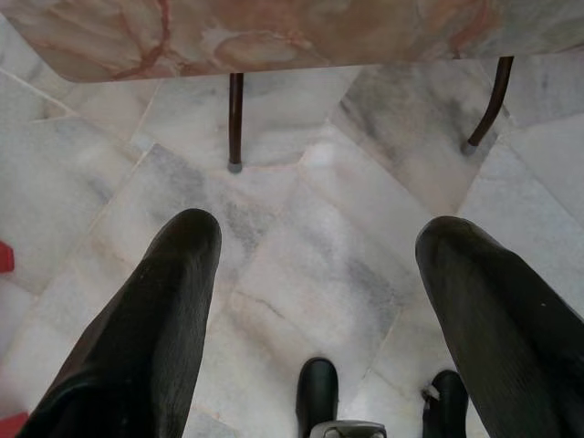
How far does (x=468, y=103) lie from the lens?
2.457 ft

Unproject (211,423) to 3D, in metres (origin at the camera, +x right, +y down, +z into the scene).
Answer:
(-0.135, 0.336, 0.605)

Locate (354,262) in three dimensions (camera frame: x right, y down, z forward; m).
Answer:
(0.112, 0.075, 0.667)

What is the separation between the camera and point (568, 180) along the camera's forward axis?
2.440ft

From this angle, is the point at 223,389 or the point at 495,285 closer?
the point at 495,285

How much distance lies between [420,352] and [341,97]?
19.81 inches

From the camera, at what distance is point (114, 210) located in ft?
2.13

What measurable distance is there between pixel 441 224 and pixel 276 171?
597 millimetres

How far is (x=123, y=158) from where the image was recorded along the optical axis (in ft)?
2.18

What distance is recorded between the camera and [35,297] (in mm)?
615

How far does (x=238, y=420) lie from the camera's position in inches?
24.02

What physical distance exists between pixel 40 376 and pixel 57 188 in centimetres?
31.8

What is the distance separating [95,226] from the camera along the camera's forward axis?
2.108 ft

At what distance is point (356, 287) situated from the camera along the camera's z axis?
65.9 cm

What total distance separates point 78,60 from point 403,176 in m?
0.55

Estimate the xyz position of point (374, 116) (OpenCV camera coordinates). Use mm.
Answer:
(162, -209, 721)

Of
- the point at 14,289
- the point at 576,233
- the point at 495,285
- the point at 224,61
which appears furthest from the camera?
the point at 576,233

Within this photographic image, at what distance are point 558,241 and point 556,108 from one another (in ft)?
0.96

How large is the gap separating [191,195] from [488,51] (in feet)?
1.68

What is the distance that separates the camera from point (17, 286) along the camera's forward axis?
2.018 ft

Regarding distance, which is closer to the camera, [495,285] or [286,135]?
[495,285]

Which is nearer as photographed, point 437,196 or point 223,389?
point 223,389

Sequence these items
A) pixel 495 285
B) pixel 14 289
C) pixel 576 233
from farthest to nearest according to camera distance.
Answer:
pixel 576 233
pixel 14 289
pixel 495 285
